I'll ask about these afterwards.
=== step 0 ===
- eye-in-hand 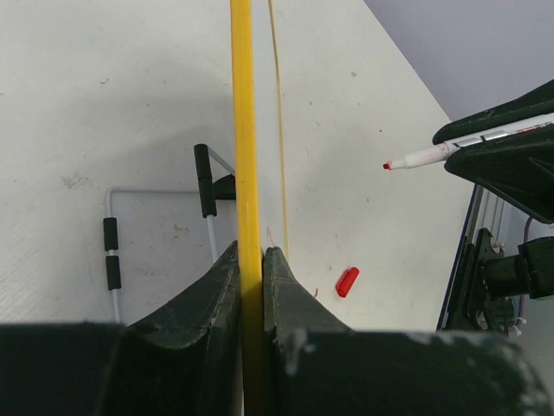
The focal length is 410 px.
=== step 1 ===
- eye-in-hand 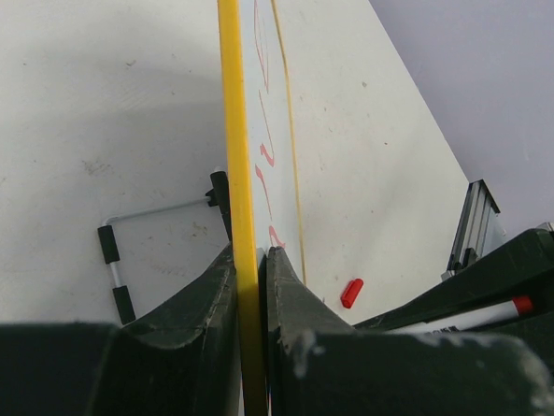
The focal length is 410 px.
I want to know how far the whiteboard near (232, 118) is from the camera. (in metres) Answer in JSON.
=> {"value_m": 0.117}
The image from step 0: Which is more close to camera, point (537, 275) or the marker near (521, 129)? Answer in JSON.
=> {"value": "marker near (521, 129)"}
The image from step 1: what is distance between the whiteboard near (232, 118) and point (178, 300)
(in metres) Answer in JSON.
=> {"value_m": 0.055}
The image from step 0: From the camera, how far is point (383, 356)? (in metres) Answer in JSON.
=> {"value_m": 0.032}
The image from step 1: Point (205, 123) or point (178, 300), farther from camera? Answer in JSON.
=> {"value": "point (205, 123)"}
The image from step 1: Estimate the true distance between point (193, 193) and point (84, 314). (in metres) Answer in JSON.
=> {"value_m": 0.133}
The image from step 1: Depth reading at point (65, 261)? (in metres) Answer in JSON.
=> {"value_m": 0.266}
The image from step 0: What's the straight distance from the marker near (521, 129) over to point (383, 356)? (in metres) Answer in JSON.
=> {"value_m": 0.202}
